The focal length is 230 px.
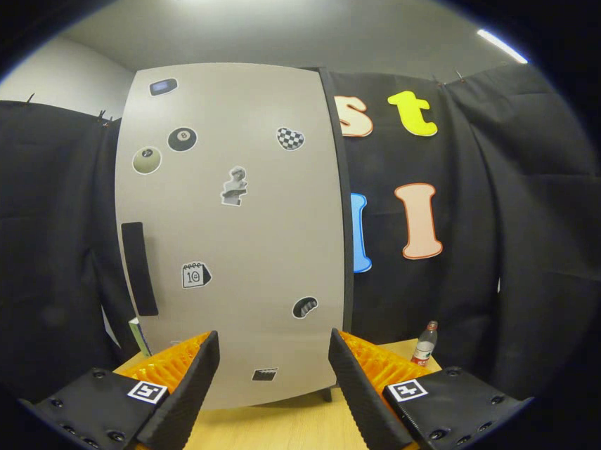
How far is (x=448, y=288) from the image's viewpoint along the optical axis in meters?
0.75

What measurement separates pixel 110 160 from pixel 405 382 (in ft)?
4.40

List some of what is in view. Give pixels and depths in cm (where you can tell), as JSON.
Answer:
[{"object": "black billiard-ball sticker", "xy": [183, 139]}, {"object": "tear-off calendar sticker", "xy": [195, 275]}, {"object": "bottle", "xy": [425, 345], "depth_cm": 52.0}, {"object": "shoe cabinet door", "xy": [234, 227]}]

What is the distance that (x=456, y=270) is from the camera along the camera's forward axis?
2.447ft

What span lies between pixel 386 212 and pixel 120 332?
135.3 cm

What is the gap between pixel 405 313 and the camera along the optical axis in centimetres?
77.4

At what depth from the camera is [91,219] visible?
0.78 metres

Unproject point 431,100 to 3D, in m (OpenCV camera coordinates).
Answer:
(0.628, -0.683, 0.788)

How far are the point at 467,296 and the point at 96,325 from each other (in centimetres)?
163.1

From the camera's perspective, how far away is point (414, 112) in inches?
31.39

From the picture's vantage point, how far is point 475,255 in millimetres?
718

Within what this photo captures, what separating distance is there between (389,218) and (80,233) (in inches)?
51.51

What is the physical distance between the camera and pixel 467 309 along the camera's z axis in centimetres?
72.3

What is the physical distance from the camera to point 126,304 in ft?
2.66

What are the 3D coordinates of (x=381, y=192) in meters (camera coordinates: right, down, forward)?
(0.295, -0.141, 0.799)
